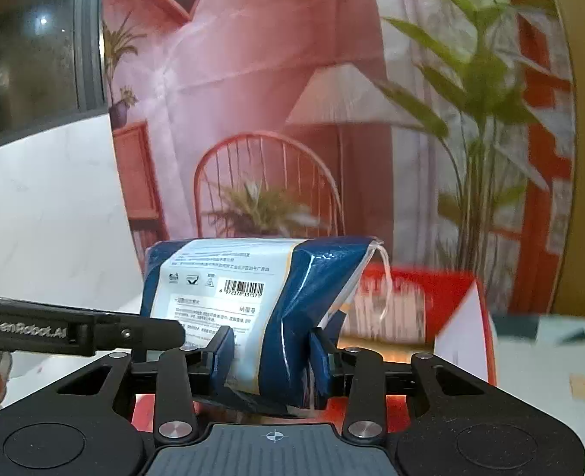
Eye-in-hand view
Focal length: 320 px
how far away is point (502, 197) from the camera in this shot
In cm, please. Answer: 53.1
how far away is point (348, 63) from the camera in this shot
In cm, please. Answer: 57.1
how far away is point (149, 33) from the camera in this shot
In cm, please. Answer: 72.3
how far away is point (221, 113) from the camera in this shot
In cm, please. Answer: 72.8
